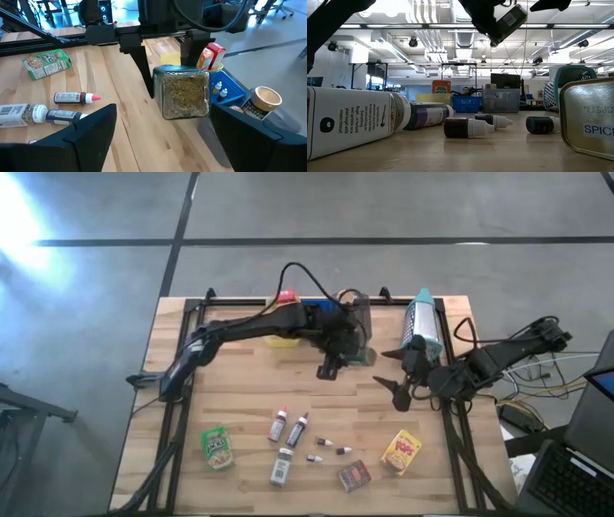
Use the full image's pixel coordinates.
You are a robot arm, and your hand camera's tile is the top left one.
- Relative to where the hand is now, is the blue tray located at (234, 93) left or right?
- Right, I think.
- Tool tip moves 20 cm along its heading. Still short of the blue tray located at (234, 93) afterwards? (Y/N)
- Y
